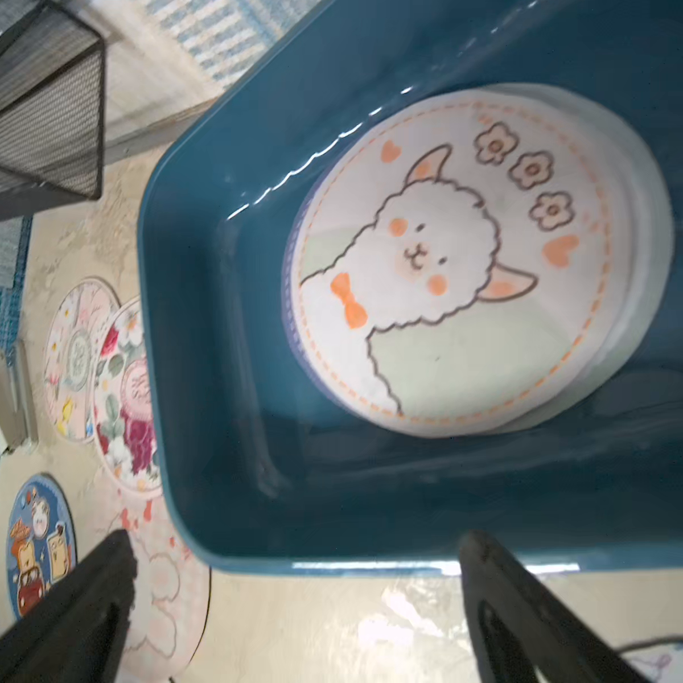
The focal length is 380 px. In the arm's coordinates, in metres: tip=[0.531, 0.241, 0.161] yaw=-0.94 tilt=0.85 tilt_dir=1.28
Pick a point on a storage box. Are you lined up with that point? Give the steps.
Storage box: pixel (206, 332)
Where the gripper would land, going straight down: (440, 482)
Error right in the image ~ -0.161 m
Error up in the image ~ 0.089 m
Image right, in the arm's axes = (cos(yaw), sin(yaw)) = (cos(-0.94), sin(-0.94)) = (0.590, -0.808)
Image up, in the arm's axes = (-sin(yaw), cos(yaw)) = (0.808, 0.590)
Move = error right * image right + error up * image up = -0.161 * (0.590, -0.808) + 0.089 * (0.808, 0.590) = (-0.023, 0.183) m
Goal = tip + move = (0.531, 0.241) + (-0.023, 0.183) = (0.508, 0.424) m
Length of the move = sqrt((-0.023)**2 + 0.183**2) = 0.184 m
Lined up (within 0.02 m)? 0.184 >= 0.02, so no
